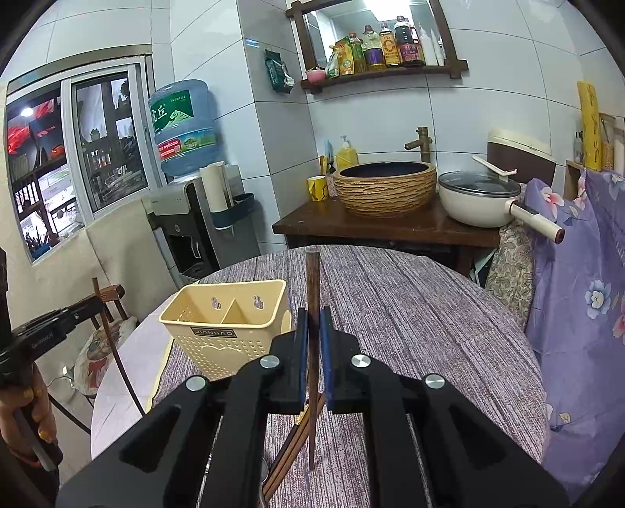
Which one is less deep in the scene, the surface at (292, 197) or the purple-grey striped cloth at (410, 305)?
the purple-grey striped cloth at (410, 305)
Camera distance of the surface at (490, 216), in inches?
20.1 in
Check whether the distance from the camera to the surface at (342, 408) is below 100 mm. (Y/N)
Y
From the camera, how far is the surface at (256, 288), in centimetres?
26.2 cm
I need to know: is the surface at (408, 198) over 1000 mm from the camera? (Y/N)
N
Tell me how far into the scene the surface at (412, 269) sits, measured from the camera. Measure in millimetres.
482 mm
